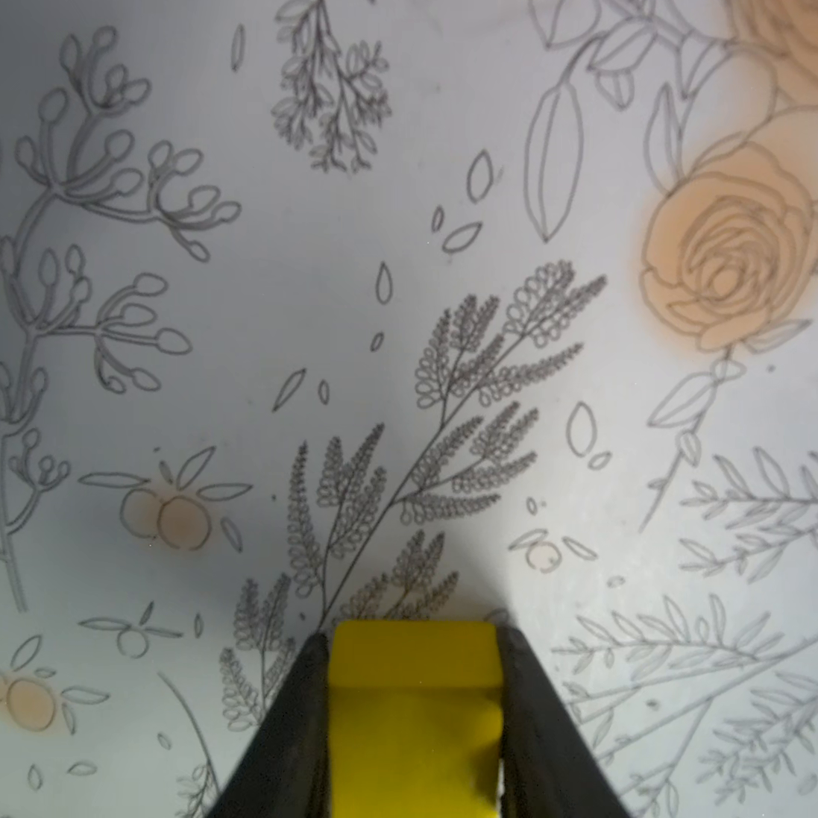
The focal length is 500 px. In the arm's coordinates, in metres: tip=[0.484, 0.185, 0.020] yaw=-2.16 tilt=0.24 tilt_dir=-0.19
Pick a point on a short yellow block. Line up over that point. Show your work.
Short yellow block: at (414, 698)
Going straight down, the gripper lands at: (411, 660)
Gap right in the picture ≈ 0.002 m
Gap up in the picture ≈ 0.005 m (as if seen from straight overhead; perspective puts the point's pixel below the landing spot)
Picture right, in the arm's axes = (cos(yaw), sin(yaw)) = (cos(-2.16), sin(-2.16)) = (-0.556, -0.831)
Picture up, in the arm's axes = (-sin(yaw), cos(yaw)) = (0.831, -0.556)
Move = gap right * picture right + gap up * picture up = 0.002 * (-0.556, -0.831) + 0.005 * (0.831, -0.556) = (0.003, -0.004) m
New position = tip + move = (0.484, 0.185) + (0.003, -0.004) = (0.487, 0.181) m
Length of the move = sqrt(0.003^2 + (-0.004)^2) = 0.005 m
Lined up to begin with (within 0.02 m)? 0.005 < 0.02, so yes
